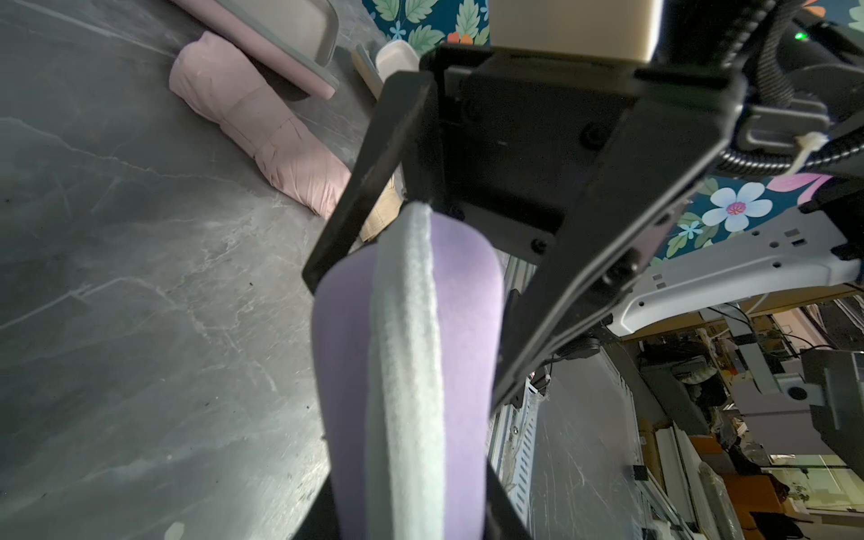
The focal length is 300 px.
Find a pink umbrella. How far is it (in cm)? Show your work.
Location: (262, 126)
Edges: (242, 148), (284, 103)
Apparent size = √((284 - 242)² + (148 - 103)²) = 62 px
Actual size ≈ 5.7 cm
Depth = focal length × actual size / apparent size = 300 × 5.7 / 62 = 27.6 cm
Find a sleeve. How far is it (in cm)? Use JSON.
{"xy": [306, 166], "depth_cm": 27.5}
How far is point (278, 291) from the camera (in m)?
0.258
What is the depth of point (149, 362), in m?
0.184
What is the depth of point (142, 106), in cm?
23.2
